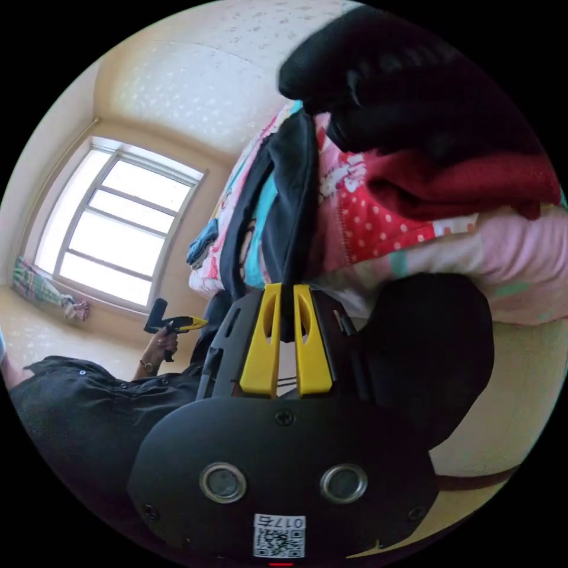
1. What's the z-distance of the spot at pixel 258,203 from the camera? Answer in m. Round it.
Approximately 0.59 meters
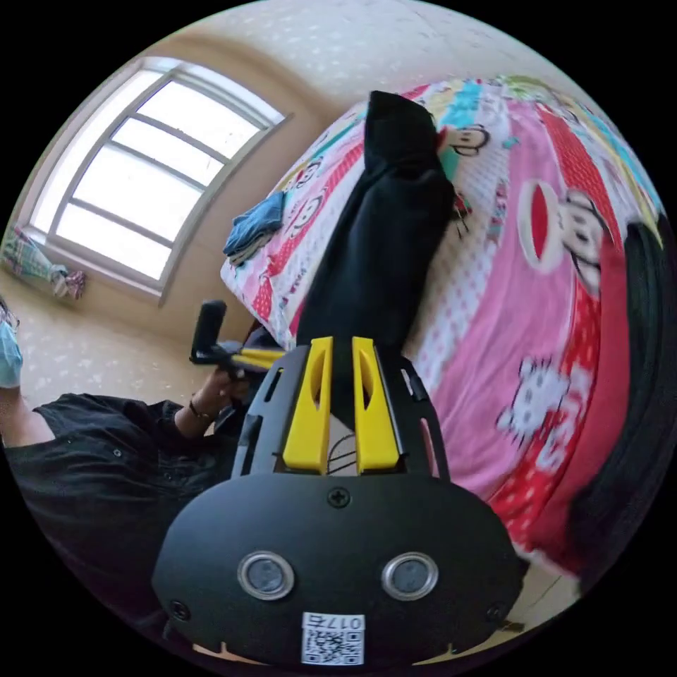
2. What's the z-distance of the spot at pixel 280,313 from the camera? Answer in m. Round it.
Approximately 0.50 meters
